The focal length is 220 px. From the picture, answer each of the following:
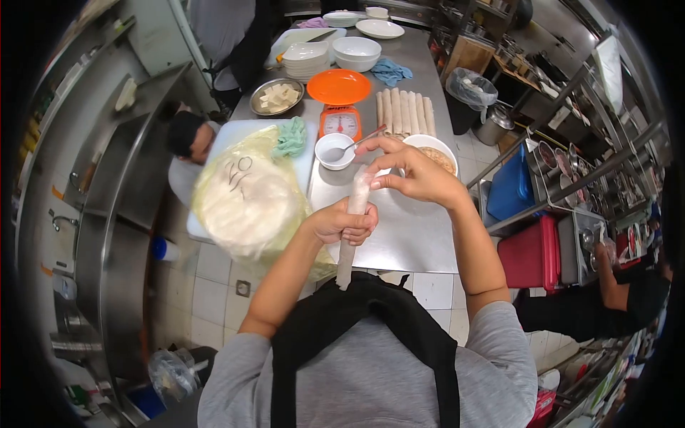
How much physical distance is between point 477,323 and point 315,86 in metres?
0.596

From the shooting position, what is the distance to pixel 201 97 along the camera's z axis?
1155 mm

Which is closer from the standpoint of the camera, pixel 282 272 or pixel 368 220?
pixel 368 220

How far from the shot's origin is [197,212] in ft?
1.630

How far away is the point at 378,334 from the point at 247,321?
0.722ft

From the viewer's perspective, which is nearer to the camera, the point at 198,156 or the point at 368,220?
the point at 368,220

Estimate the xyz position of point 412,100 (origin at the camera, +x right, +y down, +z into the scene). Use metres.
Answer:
(0.222, -0.380, 0.638)

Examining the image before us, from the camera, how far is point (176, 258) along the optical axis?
127.5 centimetres

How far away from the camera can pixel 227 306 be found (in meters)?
1.254

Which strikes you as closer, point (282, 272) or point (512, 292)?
point (282, 272)

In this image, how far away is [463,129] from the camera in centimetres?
174.1

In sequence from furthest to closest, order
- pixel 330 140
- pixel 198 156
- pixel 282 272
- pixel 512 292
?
pixel 512 292, pixel 198 156, pixel 330 140, pixel 282 272

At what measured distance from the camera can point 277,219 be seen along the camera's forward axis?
0.479 meters

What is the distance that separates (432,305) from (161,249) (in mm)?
1869

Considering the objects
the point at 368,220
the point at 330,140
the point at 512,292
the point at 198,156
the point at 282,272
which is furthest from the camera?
the point at 512,292

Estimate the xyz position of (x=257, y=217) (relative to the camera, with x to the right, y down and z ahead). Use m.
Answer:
(-0.204, 0.008, 0.478)

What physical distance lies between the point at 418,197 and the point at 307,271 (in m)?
0.216

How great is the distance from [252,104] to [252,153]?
0.240 meters

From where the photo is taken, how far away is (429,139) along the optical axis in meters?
0.556

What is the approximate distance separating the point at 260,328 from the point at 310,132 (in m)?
0.525

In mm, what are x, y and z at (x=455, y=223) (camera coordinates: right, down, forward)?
(152, 12, 277)

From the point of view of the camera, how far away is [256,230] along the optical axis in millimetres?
477

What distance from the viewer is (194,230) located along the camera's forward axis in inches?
19.46
